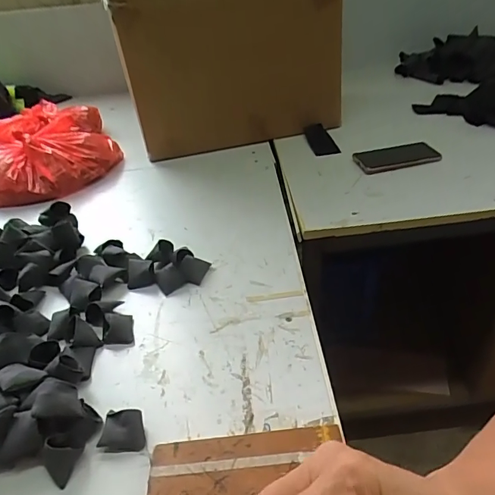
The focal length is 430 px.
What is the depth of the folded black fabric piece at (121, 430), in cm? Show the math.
Edges: (96, 444), (146, 444)
True size ≈ 4.9 cm
Size in pixels = 146 - 96 = 50 px
Distance from the camera = focal length · true size / size in pixels = 430 · 4.9 / 50 = 42.1 cm
